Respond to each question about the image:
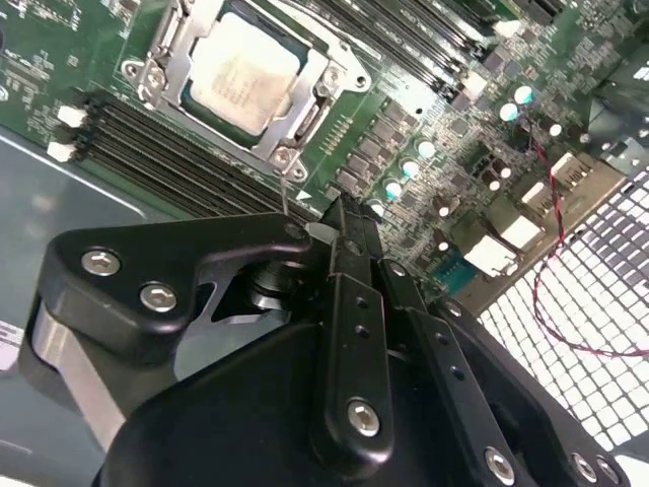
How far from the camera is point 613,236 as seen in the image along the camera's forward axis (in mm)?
167

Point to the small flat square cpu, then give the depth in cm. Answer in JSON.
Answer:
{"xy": [243, 76], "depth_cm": 18.3}

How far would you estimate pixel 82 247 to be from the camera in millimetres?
71

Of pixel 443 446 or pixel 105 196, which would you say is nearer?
pixel 443 446

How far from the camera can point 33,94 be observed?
197 mm

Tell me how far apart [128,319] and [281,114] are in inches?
5.87

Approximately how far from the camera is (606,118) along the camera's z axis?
190mm

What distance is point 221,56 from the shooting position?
0.179m

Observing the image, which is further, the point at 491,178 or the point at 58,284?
the point at 491,178

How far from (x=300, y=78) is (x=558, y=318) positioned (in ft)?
0.510

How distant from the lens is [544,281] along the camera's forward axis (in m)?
0.187

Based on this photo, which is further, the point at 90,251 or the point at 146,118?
the point at 146,118

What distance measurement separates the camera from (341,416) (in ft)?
0.199

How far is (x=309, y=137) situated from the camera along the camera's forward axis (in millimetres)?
200

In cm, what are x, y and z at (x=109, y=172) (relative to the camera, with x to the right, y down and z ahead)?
(-11.5, -3.7, 21.6)

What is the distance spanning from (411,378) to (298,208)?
15.1 centimetres

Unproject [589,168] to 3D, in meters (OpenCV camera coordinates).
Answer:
(0.129, -0.035, 0.193)

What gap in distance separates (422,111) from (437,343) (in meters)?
0.139
